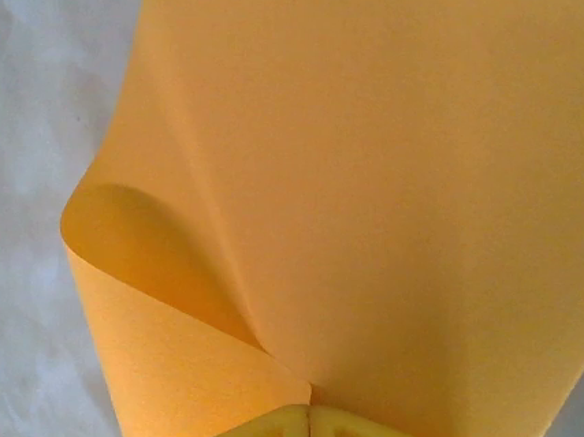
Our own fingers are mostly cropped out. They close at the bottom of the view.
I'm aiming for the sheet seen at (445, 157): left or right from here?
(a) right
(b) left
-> (a) right
